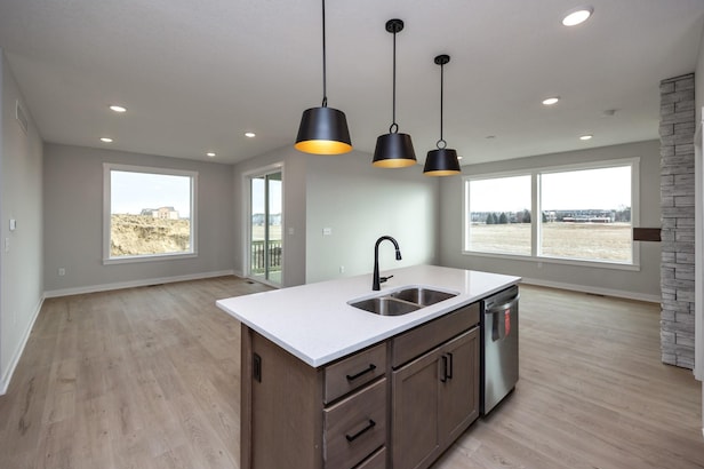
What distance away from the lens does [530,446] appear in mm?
1841

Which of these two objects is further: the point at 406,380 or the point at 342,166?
the point at 342,166

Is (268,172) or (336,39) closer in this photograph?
(336,39)

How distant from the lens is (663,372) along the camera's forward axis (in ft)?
8.85

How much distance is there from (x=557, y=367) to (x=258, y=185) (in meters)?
5.83

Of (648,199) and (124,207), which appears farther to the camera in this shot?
(124,207)

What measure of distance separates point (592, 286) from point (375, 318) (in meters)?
5.77

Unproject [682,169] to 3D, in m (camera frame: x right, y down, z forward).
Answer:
(2.89, -0.56, 2.69)

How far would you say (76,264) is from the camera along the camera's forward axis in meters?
5.53

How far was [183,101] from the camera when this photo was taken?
3.42 metres

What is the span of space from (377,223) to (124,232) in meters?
4.85

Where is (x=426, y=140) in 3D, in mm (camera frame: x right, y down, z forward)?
(1208, -1516, 5017)

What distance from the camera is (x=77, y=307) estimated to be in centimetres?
473

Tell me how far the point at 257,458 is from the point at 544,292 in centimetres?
560

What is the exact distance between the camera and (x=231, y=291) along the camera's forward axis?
18.8 feet

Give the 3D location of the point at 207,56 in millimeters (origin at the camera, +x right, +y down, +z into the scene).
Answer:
(-1142, -1406, 2495)

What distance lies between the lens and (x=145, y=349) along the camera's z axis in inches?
127

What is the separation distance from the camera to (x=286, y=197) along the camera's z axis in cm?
553

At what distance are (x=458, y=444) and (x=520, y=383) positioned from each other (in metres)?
1.01

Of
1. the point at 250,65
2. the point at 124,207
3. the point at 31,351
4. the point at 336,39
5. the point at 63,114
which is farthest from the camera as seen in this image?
the point at 124,207

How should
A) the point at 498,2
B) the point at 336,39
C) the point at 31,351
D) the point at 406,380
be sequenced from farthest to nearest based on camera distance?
the point at 31,351
the point at 336,39
the point at 498,2
the point at 406,380

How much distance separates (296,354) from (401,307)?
0.98 meters

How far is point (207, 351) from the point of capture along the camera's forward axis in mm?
3155
